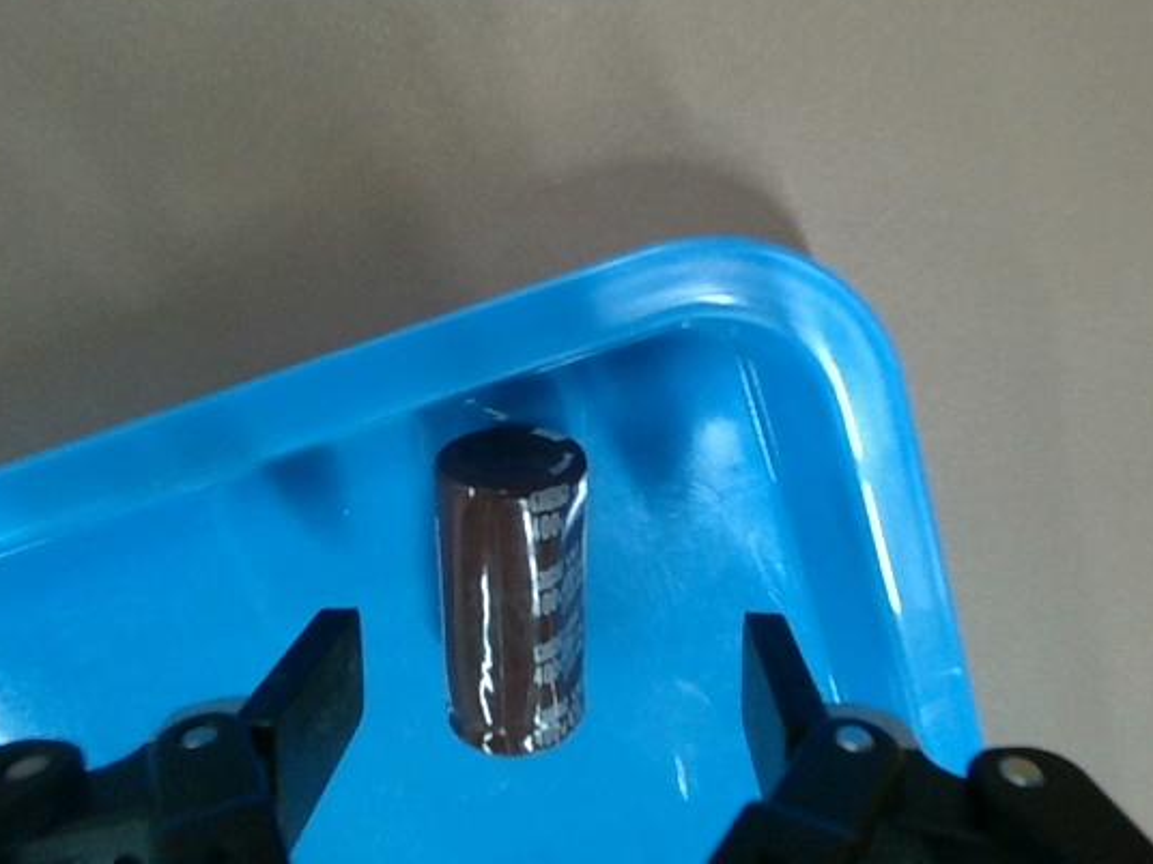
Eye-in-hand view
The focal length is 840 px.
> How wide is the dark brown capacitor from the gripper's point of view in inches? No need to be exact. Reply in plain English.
I'd put it at 1 in.
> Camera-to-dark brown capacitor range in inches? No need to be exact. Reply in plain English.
6 in or so.
